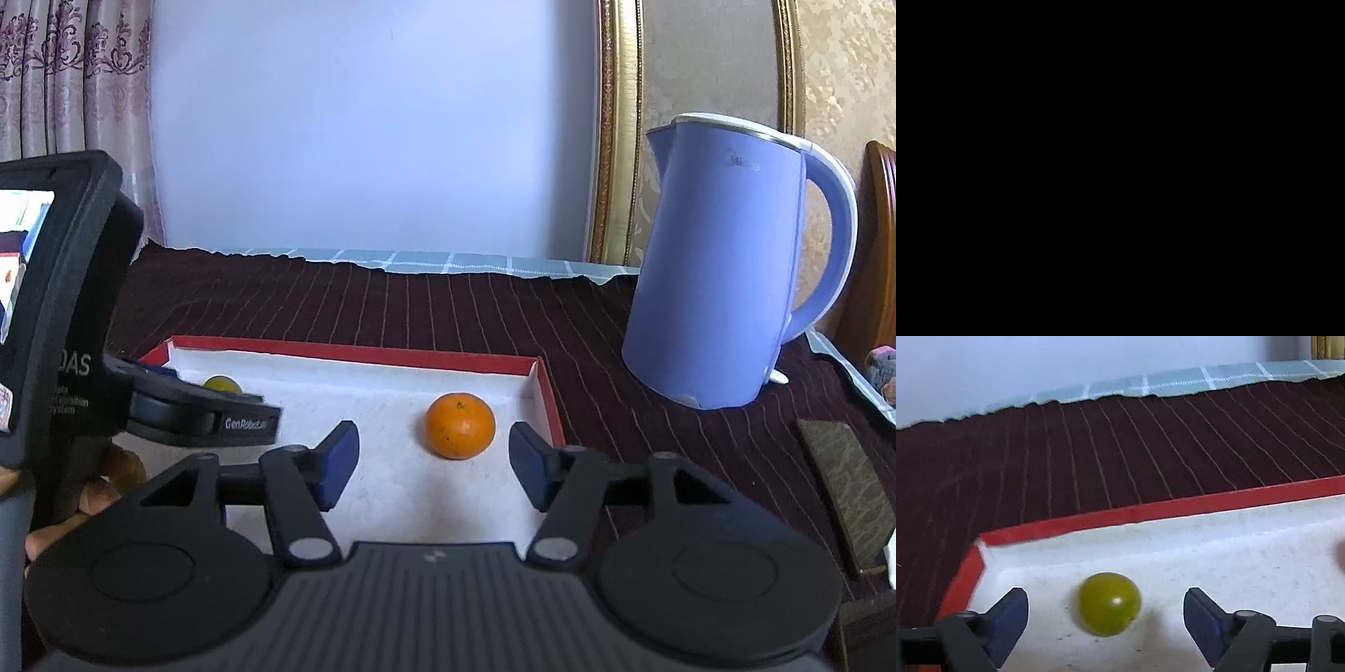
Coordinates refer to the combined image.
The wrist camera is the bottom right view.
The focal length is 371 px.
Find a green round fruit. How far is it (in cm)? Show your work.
Location: (1109, 603)
Endpoints: (1077, 604), (1141, 604)
Size in pixels = 1141 - 1077 = 64 px
Physical size: about 3.4 cm
Depth = focal length * physical size / size in pixels = 371 * 3.4 / 64 = 19.7 cm
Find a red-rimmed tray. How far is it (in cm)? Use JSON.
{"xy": [1160, 510], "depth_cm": 22.6}
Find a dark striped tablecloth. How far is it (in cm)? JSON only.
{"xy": [1061, 455], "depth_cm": 37.7}
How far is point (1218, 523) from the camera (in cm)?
22.7
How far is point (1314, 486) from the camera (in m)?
0.212
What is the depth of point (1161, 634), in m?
0.191
